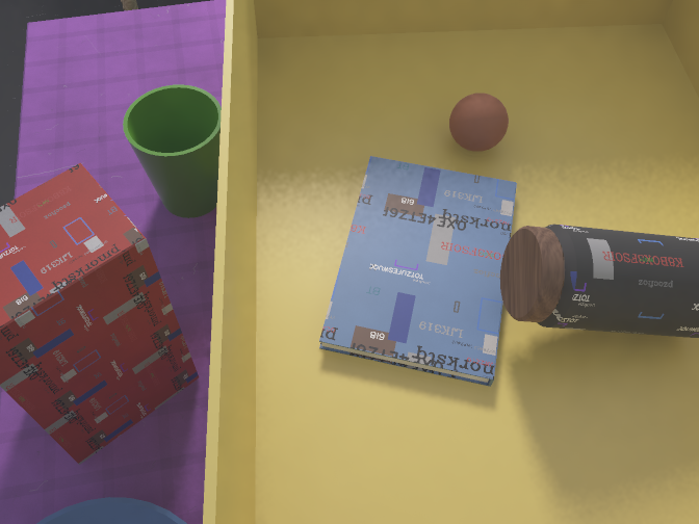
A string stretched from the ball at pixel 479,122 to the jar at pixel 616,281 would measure 7 inches.
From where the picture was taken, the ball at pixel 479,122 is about 21 inches away.
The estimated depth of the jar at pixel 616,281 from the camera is 16 inches.
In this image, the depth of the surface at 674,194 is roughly 22 inches.
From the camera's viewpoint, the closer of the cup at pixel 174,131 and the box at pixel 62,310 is the box.
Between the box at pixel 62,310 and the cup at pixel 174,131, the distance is 10 inches.
